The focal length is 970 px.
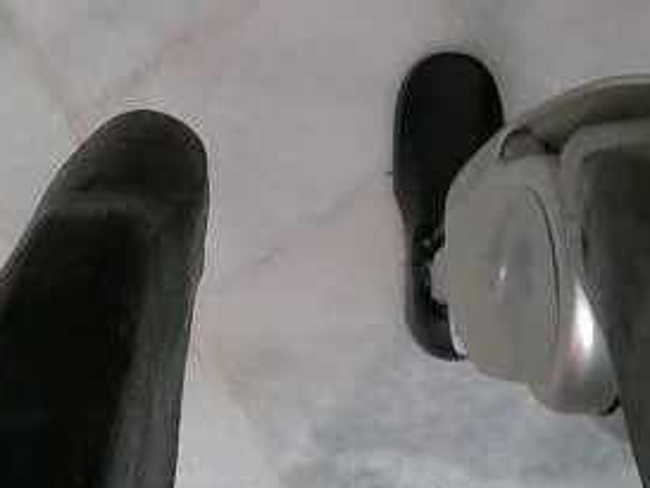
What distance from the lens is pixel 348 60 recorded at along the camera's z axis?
24.61 inches

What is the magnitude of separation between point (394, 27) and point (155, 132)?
0.544 m

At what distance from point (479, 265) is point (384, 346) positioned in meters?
0.349

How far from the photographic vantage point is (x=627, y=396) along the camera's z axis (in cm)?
9.2

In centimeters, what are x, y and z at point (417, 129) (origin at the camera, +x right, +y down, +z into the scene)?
(5.8, -7.2, 60.7)

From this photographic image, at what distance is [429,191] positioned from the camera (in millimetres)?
605

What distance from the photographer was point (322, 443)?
2.210ft

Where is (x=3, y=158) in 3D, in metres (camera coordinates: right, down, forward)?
(-0.216, -0.058, 0.648)

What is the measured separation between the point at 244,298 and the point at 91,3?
0.221 m

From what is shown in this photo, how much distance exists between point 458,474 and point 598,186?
59.8cm

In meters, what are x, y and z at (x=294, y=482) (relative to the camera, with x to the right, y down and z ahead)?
(-0.021, 0.159, 0.680)

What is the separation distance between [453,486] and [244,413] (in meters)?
0.149

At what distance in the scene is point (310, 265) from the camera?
651 mm

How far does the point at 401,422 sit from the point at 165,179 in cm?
59.7

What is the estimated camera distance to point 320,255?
0.649 m

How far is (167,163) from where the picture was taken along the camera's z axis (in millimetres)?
91

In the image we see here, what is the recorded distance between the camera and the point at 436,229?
608 mm

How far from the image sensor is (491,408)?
66.5 centimetres
